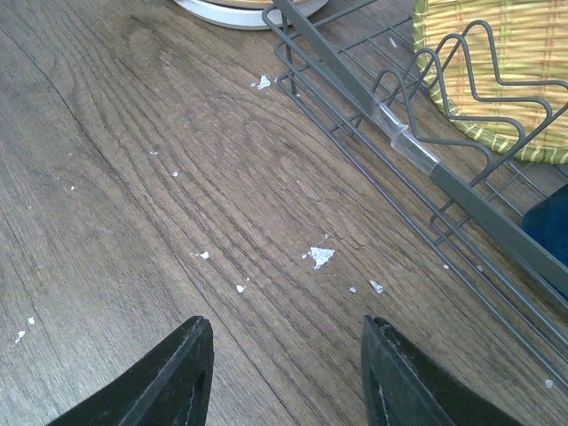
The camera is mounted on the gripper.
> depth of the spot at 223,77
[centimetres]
30.3 cm.
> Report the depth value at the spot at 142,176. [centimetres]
25.6 cm.
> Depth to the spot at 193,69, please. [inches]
12.0 in.
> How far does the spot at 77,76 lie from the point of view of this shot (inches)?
11.6 in.
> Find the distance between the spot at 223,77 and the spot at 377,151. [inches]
5.9 in.
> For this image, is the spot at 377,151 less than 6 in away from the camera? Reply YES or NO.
NO.
